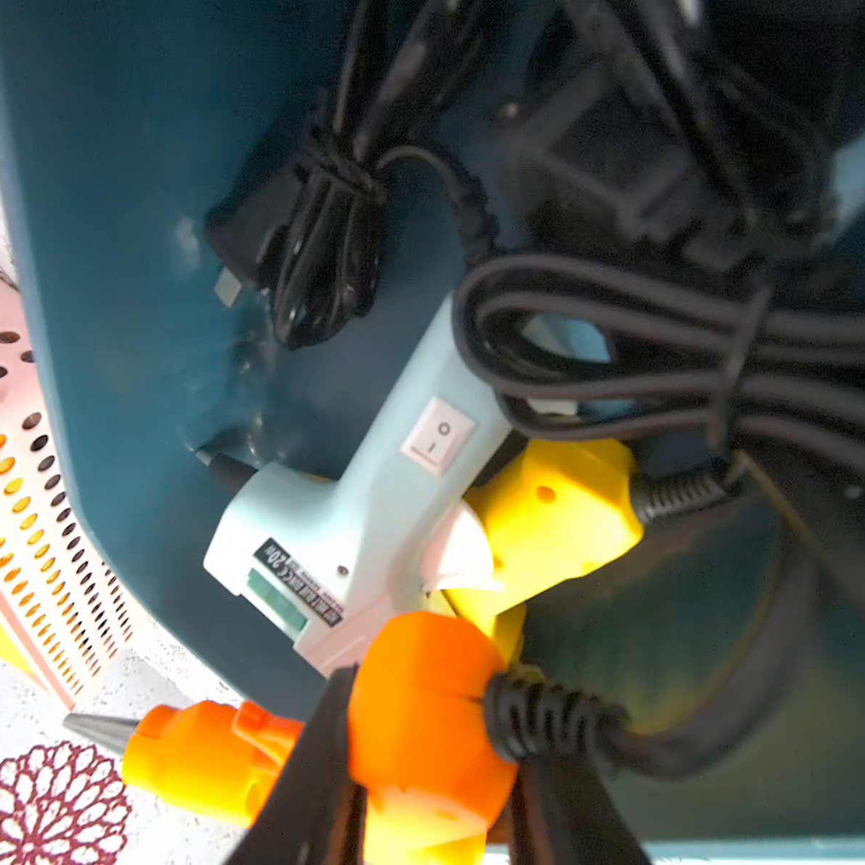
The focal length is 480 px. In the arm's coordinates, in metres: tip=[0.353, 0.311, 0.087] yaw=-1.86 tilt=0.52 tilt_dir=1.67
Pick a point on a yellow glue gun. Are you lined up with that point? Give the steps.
Yellow glue gun: pixel (556, 517)
Going straight down, the gripper lands at: (509, 553)
Gap right in the picture ≈ 0.009 m
Gap up in the picture ≈ 0.013 m
Picture right, in the arm's axes = (cos(yaw), sin(yaw)) = (cos(-1.86), sin(-1.86)) = (-0.285, -0.958)
Picture up, in the arm's axes = (-sin(yaw), cos(yaw)) = (0.958, -0.285)
Move = gap right · picture right + gap up · picture up = 0.009 · (-0.285, -0.958) + 0.013 · (0.958, -0.285) = (0.010, -0.012) m
Target = tip + move = (0.353, 0.311) + (0.010, -0.012) = (0.363, 0.299) m
Distance to move = √(0.010² + (-0.012)²) = 0.016 m
Lined up (within 0.02 m)? 0.016 < 0.02, so yes
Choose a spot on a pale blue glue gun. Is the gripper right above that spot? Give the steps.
Pale blue glue gun: pixel (347, 538)
Going straight down, the gripper lands at: (509, 553)
Gap right in the picture ≈ -0.035 m
Gap up in the picture ≈ 0.006 m
Picture right, in the arm's axes = (cos(yaw), sin(yaw)) = (cos(-1.86), sin(-1.86)) = (-0.285, -0.958)
Picture up, in the arm's axes = (-sin(yaw), cos(yaw)) = (0.958, -0.285)
Move = gap right · picture right + gap up · picture up = -0.035 · (-0.285, -0.958) + 0.006 · (0.958, -0.285) = (0.016, 0.032) m
Target = tip + move = (0.353, 0.311) + (0.016, 0.032) = (0.369, 0.343) m
Distance to move = √(0.016² + 0.032²) = 0.036 m
Lined up (within 0.02 m)? 0.036 ≥ 0.02, so no
